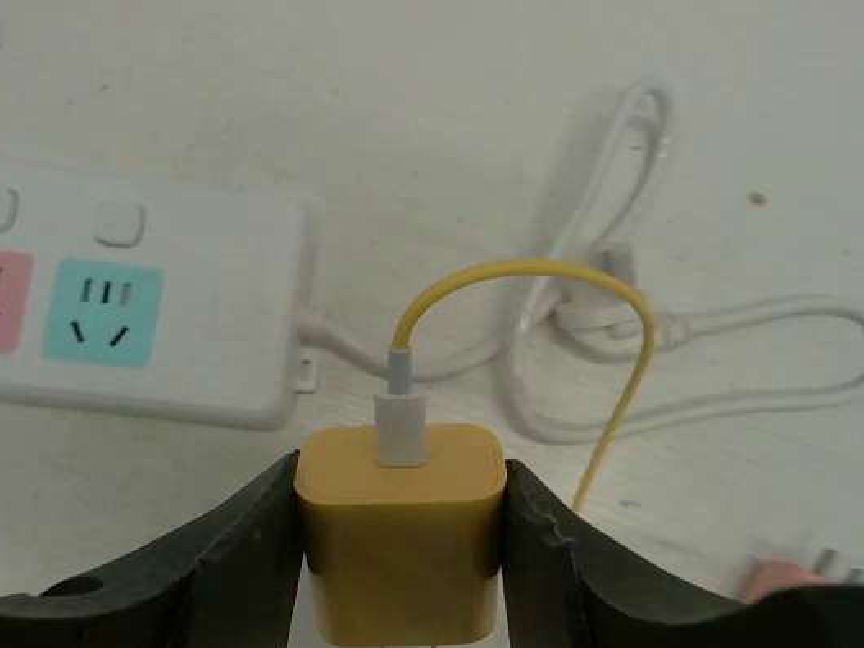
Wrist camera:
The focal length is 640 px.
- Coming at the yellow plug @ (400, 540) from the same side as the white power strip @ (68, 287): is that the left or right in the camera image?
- Left.
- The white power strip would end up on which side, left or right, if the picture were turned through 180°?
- Right.
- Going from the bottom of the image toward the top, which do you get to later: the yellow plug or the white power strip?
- The white power strip.
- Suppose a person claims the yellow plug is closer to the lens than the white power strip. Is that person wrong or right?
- Right.
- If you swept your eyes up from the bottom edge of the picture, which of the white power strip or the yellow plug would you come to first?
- The yellow plug.
